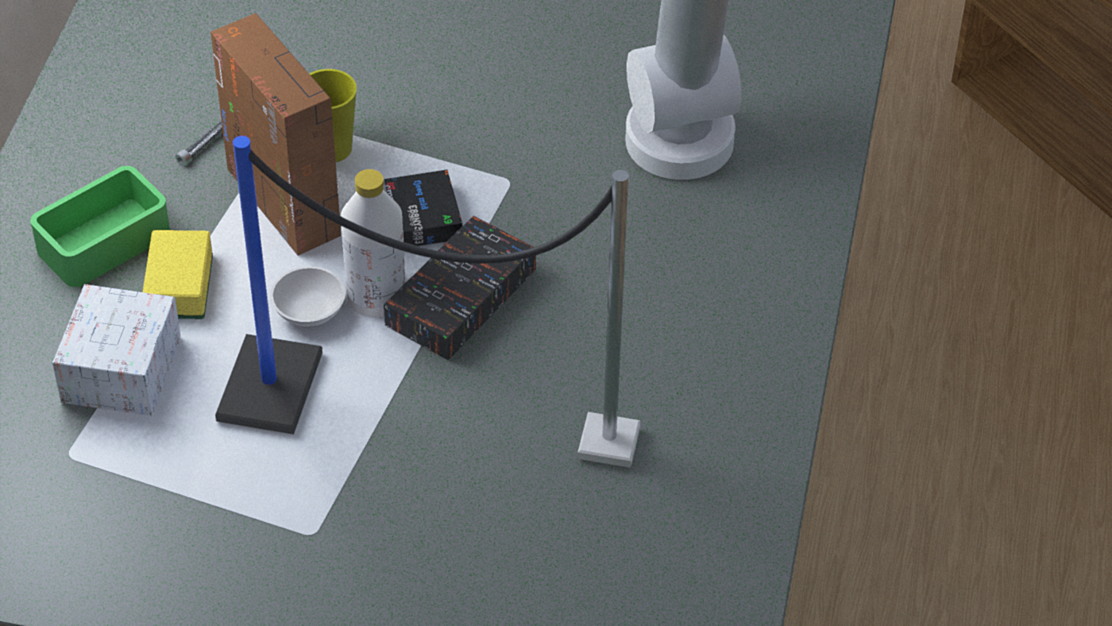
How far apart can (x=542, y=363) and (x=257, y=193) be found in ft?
1.302

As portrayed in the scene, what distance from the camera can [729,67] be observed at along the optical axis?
2810 mm

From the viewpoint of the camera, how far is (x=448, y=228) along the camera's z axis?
2.794 m

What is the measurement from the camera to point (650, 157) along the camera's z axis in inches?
112.81

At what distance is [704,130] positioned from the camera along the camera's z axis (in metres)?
2.868

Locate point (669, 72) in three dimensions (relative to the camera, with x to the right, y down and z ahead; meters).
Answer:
(0.127, -0.269, 2.788)

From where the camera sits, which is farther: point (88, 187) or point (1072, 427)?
point (1072, 427)

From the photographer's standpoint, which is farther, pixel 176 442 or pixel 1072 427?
pixel 1072 427

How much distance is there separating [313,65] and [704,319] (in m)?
0.611

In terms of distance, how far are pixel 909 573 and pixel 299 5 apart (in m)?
1.206

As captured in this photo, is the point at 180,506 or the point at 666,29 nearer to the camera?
the point at 180,506

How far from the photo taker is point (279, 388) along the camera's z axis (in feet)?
8.678

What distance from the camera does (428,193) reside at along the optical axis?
2.823 meters

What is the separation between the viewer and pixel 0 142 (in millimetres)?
3310

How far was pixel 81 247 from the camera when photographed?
2.731 metres

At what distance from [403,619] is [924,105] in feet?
6.543

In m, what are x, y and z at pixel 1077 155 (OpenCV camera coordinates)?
(0.857, -0.259, 4.094)

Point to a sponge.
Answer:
(180, 269)
